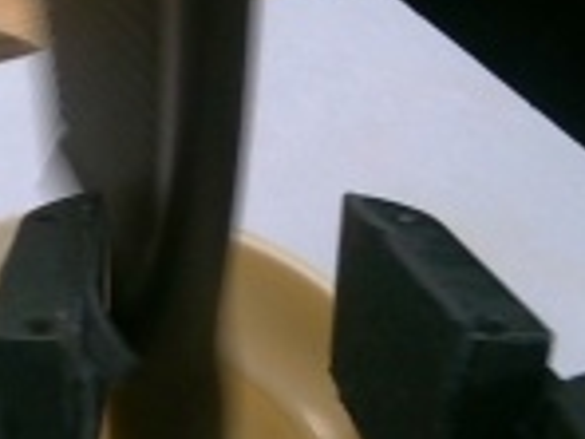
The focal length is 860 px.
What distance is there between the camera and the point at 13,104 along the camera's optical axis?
0.297m

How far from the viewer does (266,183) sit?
0.335m

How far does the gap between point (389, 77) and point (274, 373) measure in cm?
29.8

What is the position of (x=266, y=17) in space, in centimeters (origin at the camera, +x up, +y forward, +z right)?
(9.8, 42.5, -1.4)

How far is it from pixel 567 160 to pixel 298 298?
0.335 m

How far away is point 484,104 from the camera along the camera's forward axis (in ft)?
1.518

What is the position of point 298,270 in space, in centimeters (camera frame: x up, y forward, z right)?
(-0.9, 15.4, 0.0)

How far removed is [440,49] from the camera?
48.6cm

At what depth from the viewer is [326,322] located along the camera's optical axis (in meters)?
0.155

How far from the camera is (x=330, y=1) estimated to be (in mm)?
468

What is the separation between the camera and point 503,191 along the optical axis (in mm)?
411

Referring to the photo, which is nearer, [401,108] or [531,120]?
[401,108]

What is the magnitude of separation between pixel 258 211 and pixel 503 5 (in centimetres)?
91.0

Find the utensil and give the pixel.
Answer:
(167, 179)

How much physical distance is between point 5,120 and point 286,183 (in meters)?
0.111

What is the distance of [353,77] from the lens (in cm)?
42.3
